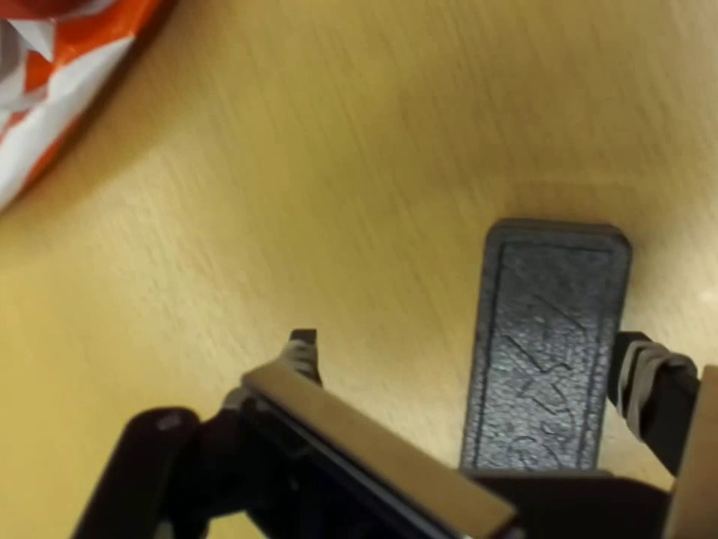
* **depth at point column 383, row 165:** 24.2 cm.
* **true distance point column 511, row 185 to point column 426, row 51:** 6.6 cm.
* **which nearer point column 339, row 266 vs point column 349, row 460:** Point column 349, row 460.
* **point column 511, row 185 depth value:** 22.5 cm.
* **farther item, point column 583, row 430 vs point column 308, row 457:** Point column 583, row 430.
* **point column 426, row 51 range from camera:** 22.7 cm.
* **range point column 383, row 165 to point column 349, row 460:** 17.3 cm.
